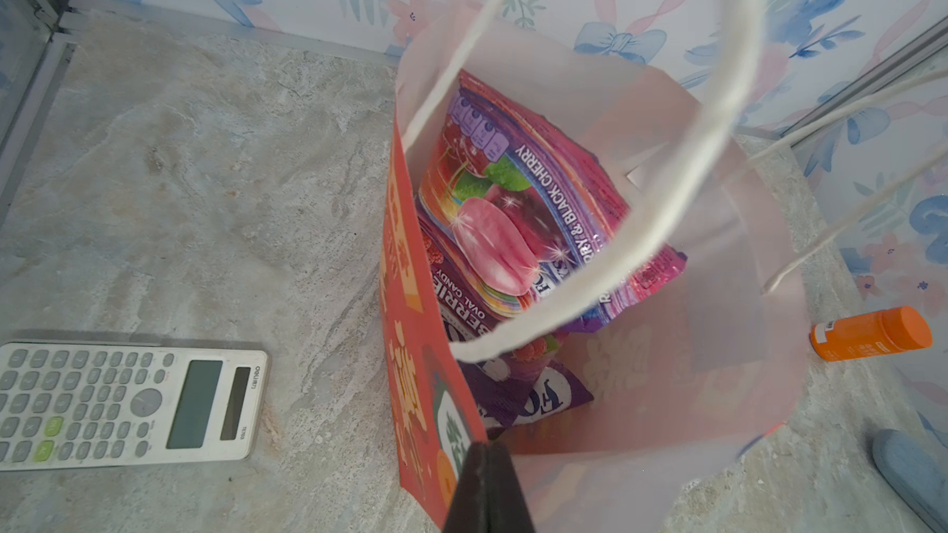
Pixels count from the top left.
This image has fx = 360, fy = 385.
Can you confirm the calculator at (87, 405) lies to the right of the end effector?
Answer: no
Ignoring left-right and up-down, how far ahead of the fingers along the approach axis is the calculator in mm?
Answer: 125 millimetres
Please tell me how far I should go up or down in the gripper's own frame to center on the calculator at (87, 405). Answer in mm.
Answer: down: 116 millimetres
